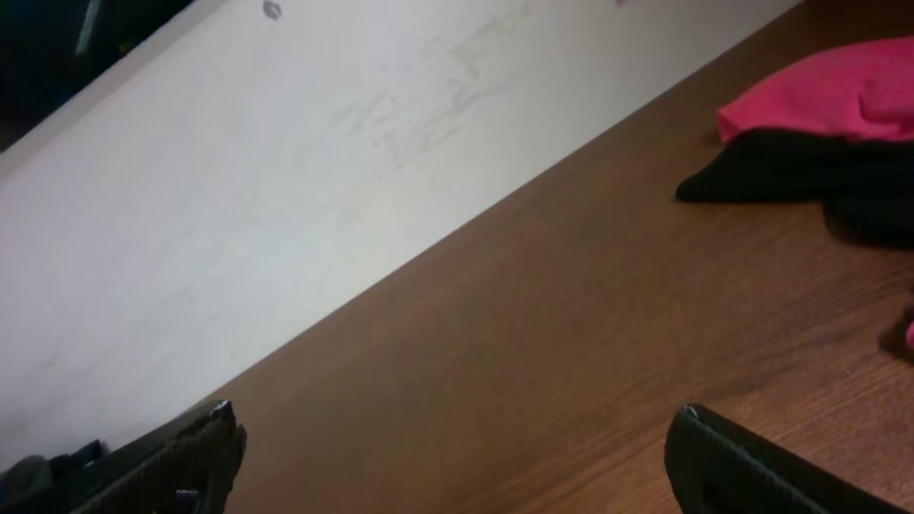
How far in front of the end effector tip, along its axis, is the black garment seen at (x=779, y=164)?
~272 mm
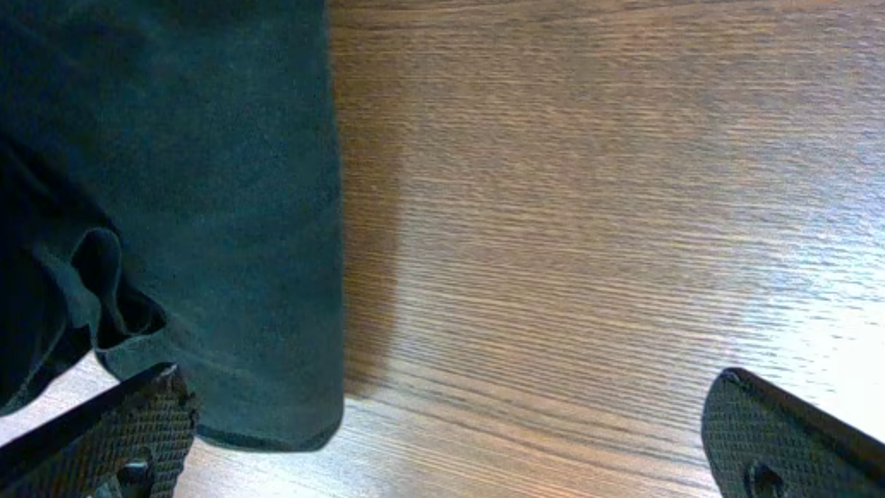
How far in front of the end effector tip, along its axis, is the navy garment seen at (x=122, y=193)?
~102 mm
